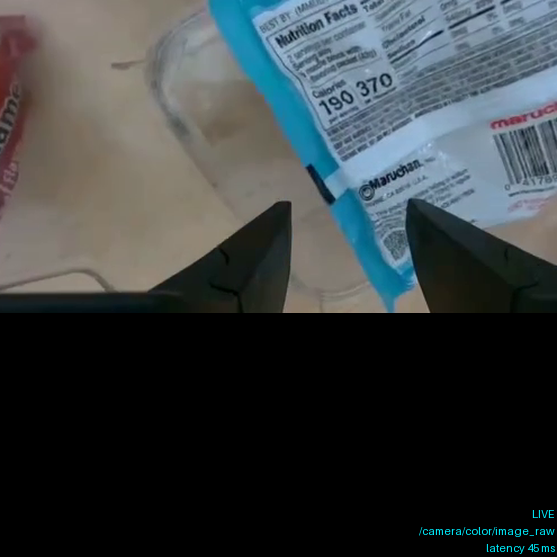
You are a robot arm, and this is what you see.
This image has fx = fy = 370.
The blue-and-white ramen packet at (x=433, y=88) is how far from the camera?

108mm

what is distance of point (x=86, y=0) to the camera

135mm

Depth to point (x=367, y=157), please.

115mm

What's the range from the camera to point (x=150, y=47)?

140mm

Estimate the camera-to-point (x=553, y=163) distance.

109mm

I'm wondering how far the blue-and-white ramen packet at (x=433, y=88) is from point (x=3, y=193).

148mm

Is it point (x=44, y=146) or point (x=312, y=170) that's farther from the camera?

point (x=44, y=146)

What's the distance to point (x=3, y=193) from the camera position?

134mm

